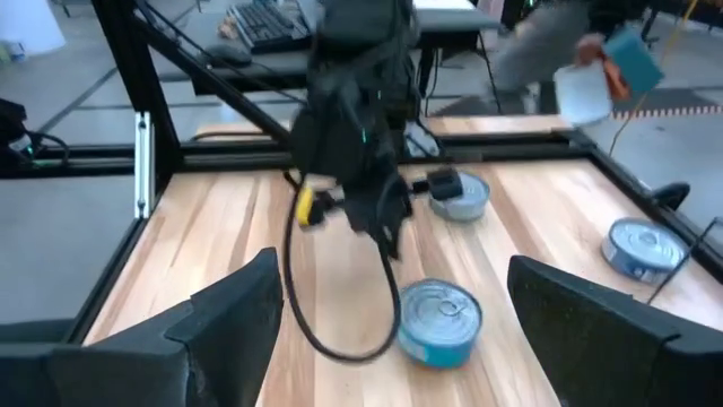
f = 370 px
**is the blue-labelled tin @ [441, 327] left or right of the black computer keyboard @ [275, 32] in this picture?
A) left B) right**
B

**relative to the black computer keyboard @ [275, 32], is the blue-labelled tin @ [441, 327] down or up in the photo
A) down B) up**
A

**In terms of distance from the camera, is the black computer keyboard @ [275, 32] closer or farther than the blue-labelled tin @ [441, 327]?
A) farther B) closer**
A

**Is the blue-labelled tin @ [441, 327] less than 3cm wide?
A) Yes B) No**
B

